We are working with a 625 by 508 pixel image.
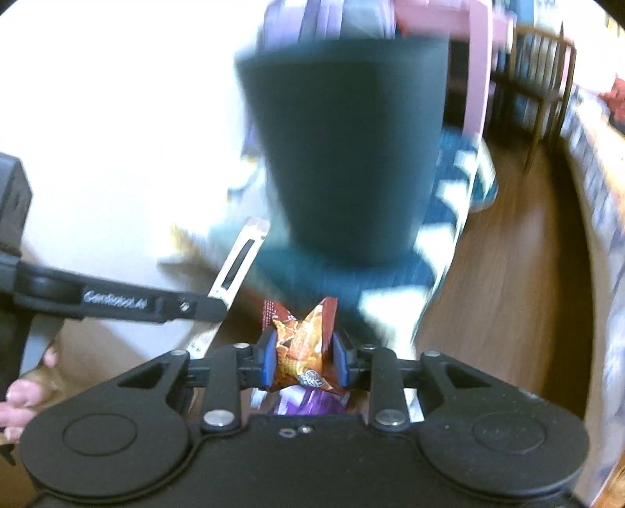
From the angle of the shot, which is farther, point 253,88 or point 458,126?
point 458,126

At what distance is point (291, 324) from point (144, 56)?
545mm

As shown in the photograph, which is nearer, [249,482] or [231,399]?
[249,482]

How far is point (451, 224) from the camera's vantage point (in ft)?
1.435

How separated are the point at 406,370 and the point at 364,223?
256 mm

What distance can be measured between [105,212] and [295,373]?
504 millimetres

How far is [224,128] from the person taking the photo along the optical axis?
59.3cm

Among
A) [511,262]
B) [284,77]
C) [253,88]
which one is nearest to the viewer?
[284,77]

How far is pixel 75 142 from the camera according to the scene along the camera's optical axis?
333 millimetres

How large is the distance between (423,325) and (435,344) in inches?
2.51

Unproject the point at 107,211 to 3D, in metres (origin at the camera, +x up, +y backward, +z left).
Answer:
(0.100, -0.439, 0.373)

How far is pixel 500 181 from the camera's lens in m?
1.043

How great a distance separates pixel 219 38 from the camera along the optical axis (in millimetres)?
460

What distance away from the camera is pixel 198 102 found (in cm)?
50.6

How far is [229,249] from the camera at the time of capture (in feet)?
1.544

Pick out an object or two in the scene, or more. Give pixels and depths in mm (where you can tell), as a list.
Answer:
- chair (543, 78)
- crumpled orange-brown snack packet (302, 347): 128 mm
- purple bag (308, 404): 572 mm
- white wrapper (238, 262)

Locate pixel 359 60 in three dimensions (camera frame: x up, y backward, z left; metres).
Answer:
(0.157, -0.180, -0.040)

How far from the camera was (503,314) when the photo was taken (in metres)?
0.688
